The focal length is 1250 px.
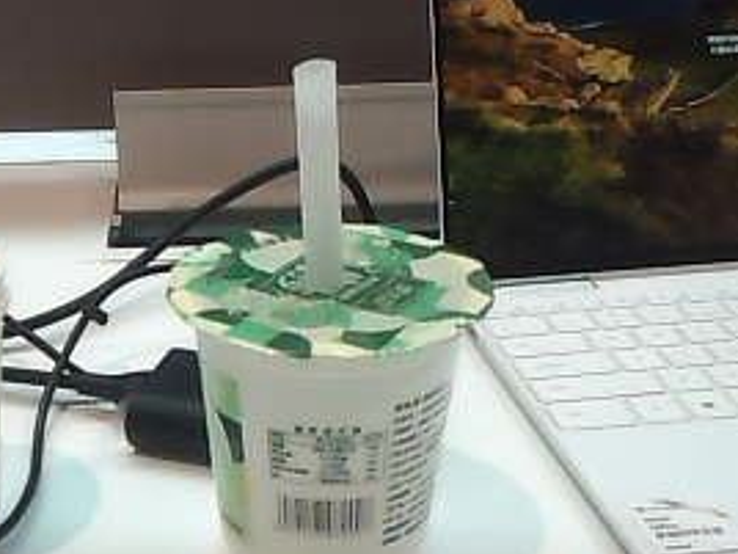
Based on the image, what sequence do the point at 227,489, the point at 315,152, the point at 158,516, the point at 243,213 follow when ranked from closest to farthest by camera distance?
the point at 315,152 → the point at 227,489 → the point at 158,516 → the point at 243,213

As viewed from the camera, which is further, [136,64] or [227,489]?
[136,64]

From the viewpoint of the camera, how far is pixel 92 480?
0.43m

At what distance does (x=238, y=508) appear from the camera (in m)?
0.36

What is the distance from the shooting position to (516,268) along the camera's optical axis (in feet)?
1.90

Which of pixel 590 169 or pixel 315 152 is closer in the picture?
pixel 315 152

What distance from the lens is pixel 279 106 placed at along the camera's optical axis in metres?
0.69

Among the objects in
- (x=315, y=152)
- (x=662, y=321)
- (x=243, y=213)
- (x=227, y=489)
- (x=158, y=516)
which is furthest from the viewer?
(x=243, y=213)

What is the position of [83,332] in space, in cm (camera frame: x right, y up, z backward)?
(-12.4, -2.4, -53.6)

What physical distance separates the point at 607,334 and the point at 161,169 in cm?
28.7

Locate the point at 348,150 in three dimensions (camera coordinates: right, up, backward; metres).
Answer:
(-0.012, 0.070, -0.700)

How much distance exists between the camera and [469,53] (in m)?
0.57

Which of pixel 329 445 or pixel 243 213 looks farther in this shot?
pixel 243 213

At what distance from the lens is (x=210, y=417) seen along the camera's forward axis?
1.176 feet

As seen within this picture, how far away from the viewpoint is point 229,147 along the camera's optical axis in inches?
27.51

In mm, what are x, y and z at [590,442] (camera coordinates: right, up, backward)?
(78, -59, -453)

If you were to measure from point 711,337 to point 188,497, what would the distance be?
23.1cm

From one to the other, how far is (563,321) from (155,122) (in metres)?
0.27

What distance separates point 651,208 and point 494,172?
0.245ft

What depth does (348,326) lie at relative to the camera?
0.33m

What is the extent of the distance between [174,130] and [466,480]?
0.33m

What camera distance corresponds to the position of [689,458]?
446mm

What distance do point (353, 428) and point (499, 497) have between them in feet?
0.37
